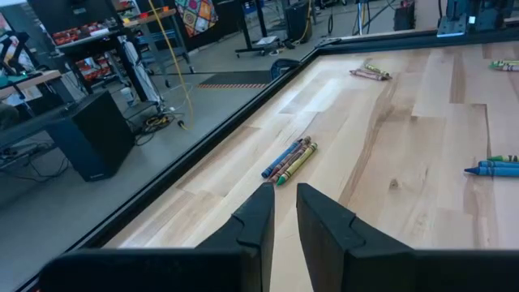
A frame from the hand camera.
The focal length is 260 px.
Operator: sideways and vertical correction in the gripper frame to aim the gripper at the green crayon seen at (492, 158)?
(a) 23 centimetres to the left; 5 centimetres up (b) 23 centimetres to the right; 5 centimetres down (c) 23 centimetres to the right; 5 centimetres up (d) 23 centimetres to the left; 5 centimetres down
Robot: (b) 23 centimetres to the right; 5 centimetres down
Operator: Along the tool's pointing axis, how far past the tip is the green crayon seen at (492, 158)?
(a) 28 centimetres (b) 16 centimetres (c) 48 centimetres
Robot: (b) 16 centimetres
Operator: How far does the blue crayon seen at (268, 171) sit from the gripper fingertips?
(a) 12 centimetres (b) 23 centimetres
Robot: (b) 23 centimetres
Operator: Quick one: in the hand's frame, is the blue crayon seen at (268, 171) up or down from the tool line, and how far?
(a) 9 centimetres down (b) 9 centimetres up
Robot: (a) 9 centimetres down
